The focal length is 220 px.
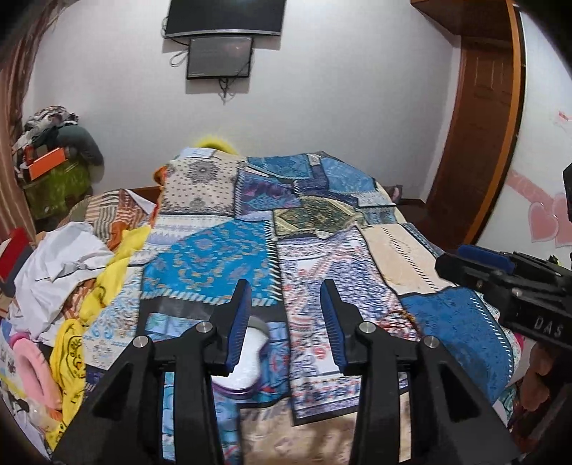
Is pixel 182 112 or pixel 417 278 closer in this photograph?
pixel 417 278

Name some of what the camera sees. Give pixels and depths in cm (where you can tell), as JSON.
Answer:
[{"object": "patterned bedspread", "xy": [322, 258], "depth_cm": 37.9}, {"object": "wooden door", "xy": [479, 125]}]

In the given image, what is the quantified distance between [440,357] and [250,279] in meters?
0.302

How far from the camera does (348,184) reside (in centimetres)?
78.3

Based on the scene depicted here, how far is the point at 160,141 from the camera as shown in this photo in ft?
4.011

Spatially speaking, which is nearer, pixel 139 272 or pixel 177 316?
pixel 177 316

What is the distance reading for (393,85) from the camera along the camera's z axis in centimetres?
132.0

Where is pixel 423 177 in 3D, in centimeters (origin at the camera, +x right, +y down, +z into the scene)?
(143.4, -55.5, 194.1)

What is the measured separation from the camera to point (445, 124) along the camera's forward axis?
1574mm

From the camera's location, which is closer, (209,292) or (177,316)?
(177,316)

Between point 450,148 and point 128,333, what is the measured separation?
7.983ft

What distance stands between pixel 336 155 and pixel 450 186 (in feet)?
3.864

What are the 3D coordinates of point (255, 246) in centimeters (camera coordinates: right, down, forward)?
(-5.8, 3.0, 40.2)

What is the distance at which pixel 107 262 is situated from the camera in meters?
0.490

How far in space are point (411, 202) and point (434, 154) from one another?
0.594m

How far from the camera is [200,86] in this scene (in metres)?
1.096

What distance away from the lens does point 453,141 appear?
1511 millimetres

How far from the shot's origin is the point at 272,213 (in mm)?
541
